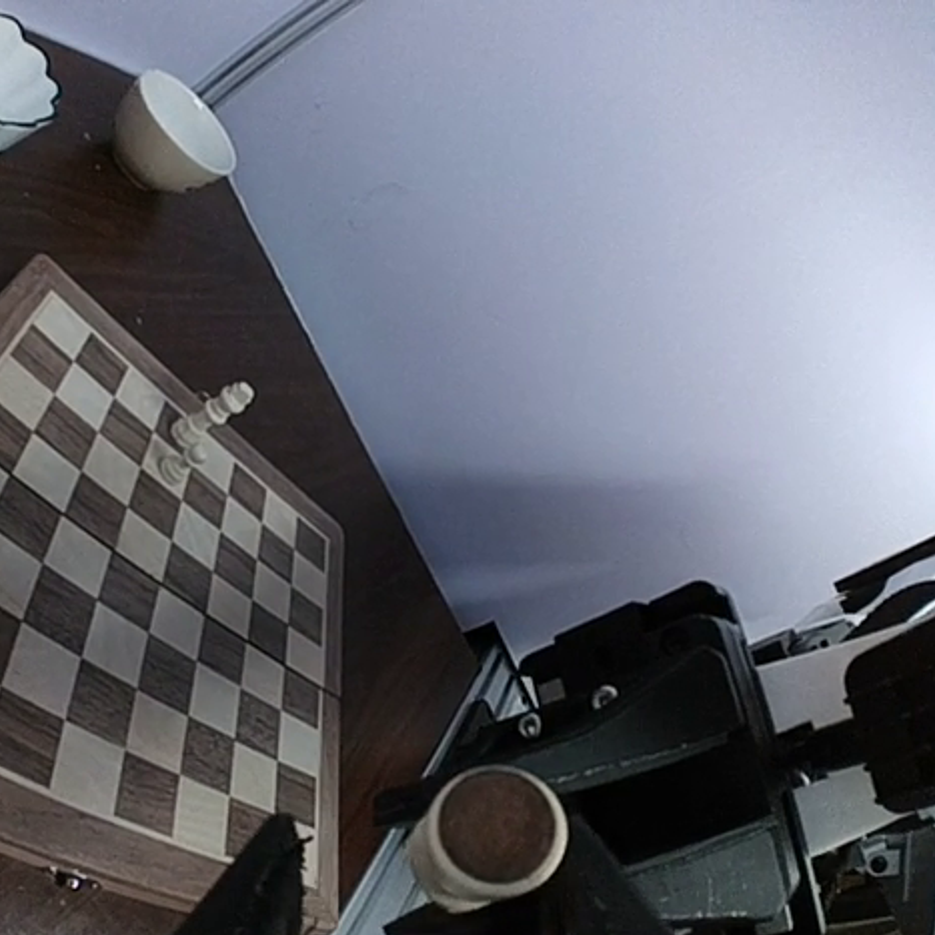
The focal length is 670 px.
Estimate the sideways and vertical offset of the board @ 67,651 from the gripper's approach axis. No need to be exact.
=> left 148 mm / down 71 mm
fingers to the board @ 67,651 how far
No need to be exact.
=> approx. 212 mm
